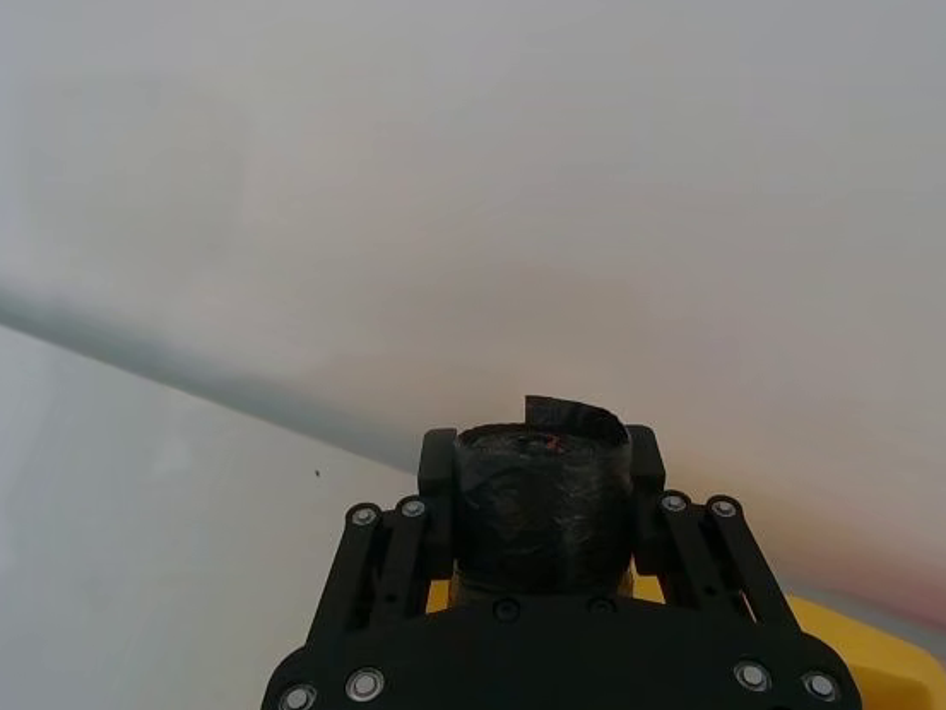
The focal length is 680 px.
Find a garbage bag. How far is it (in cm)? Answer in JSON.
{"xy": [541, 510], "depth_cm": 15.2}
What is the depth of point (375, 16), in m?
0.134
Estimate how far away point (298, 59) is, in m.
0.145
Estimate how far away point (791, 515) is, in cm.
25.3
